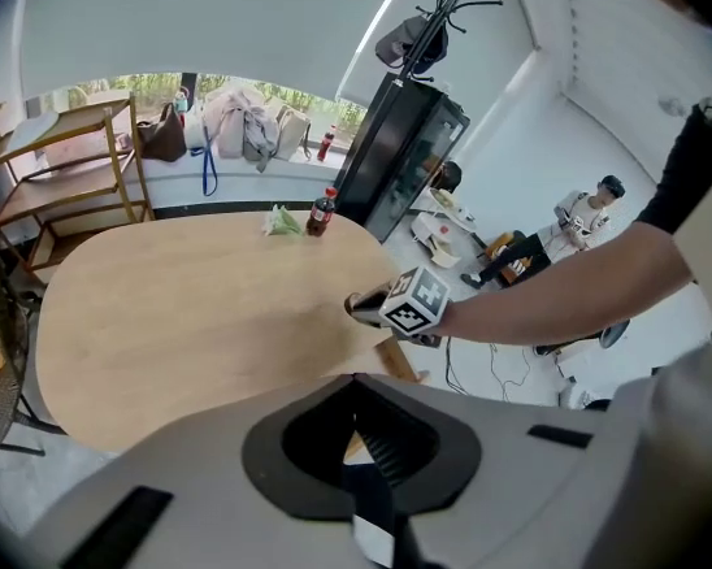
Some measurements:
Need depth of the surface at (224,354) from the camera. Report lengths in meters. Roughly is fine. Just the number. 0.31
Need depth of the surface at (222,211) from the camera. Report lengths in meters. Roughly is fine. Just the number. 0.98
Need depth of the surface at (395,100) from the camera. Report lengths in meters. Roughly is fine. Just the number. 0.65
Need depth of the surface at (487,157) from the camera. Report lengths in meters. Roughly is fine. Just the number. 1.90
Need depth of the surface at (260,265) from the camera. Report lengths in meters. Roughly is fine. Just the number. 0.45
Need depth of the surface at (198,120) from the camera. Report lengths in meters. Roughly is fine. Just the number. 0.58
